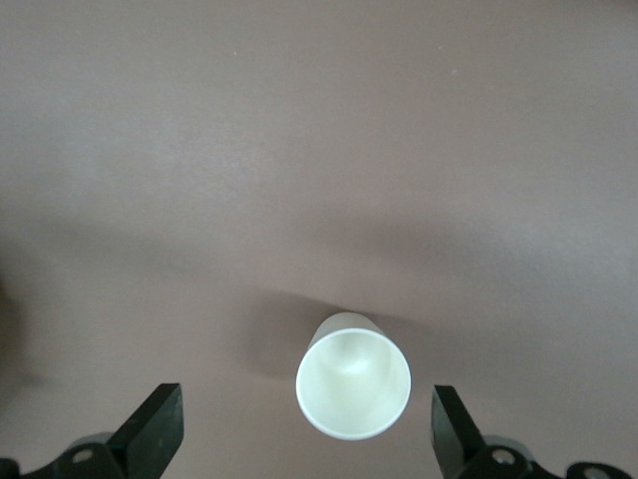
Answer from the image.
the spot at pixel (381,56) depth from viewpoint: 33.8 centimetres.
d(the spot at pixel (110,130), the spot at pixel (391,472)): 37.8 centimetres.
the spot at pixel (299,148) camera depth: 34.5 centimetres.
